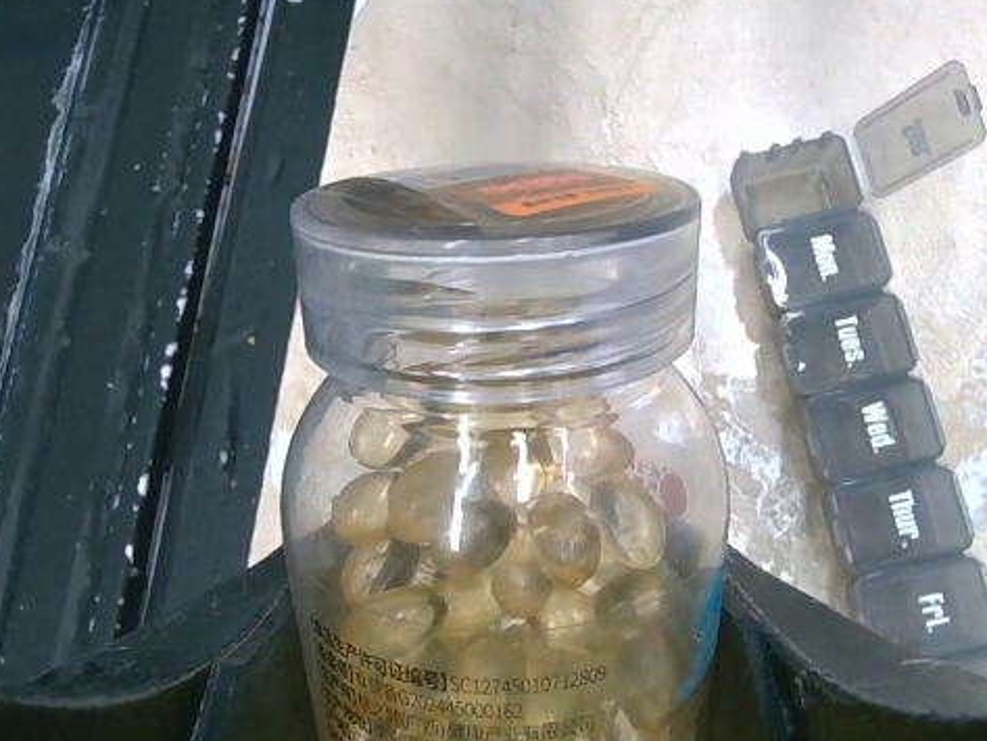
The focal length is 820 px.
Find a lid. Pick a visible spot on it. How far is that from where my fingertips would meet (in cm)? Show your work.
Where the fingertips would meet: at (513, 520), depth ~ 14.9 cm
Lid: at (526, 278), depth ~ 6.4 cm
Ahead = object depth - fingertip depth = 6.4 - 14.9 = -8.5 cm
Right of the fingertips ~ 0.2 cm
Down from the fingertips ~ -2.9 cm
Straight-line distance = sqrt(ahead**2 + right**2 + down**2) = sqrt((-8.5)**2 + 0.2**2 + (-2.9)**2) = 9.0 cm
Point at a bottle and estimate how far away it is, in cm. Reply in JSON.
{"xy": [508, 476], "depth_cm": 7.2}
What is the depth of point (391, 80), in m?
0.310
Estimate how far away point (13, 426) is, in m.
0.294
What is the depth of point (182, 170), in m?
0.308
